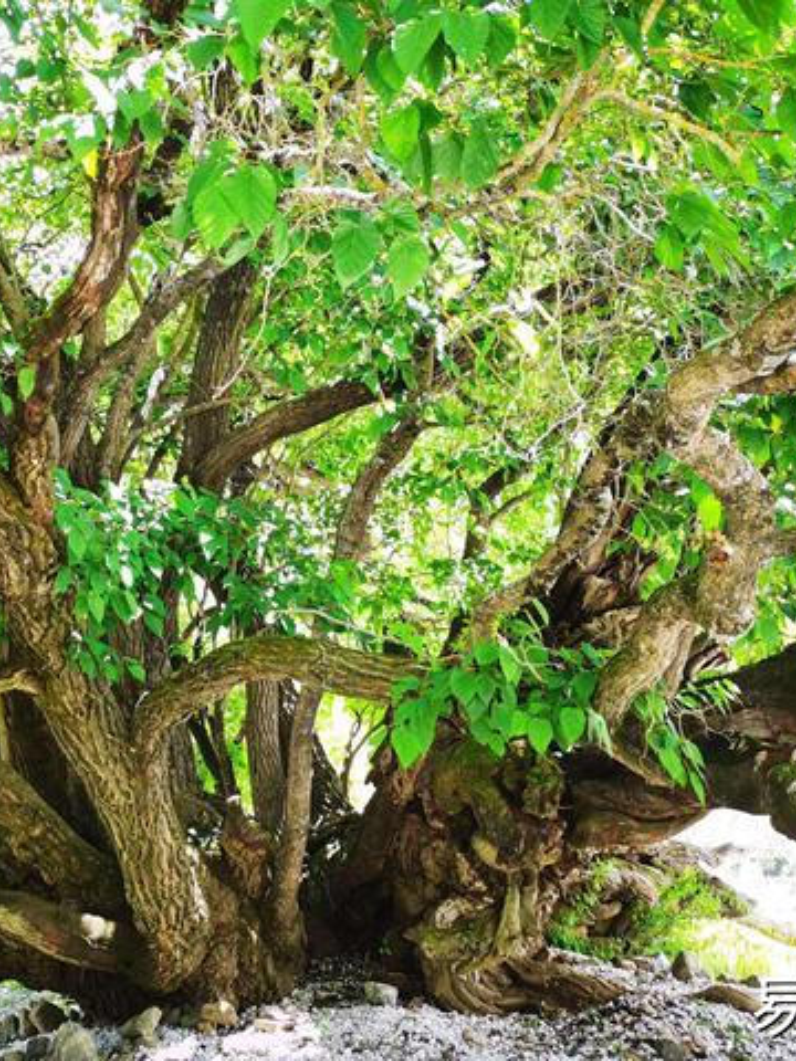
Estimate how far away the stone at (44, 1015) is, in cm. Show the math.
Edges: (20, 1017), (68, 1017)
True span ≈ 21.7 cm
Span in pixels = 68 - 20 = 48 px
Focal length ≈ 990 px
Depth = focal length × true span / span in pixels = 990 × 21.7 / 48 = 447.6 cm
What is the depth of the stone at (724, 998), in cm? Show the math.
Edges: (700, 989), (761, 1006)
True span ≈ 29.2 cm
Span in pixels = √((761 - 700)² + (1006 - 989)²) = 63 px
Depth = focal length × true span / span in pixels = 990 × 29.2 / 63 = 458.9 cm
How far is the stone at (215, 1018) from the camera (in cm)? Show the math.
Edges: (197, 1017), (239, 1017)
True span ≈ 17.5 cm
Span in pixels = 239 - 197 = 42 px
Depth = focal length × true span / span in pixels = 990 × 17.5 / 42 = 412.5 cm
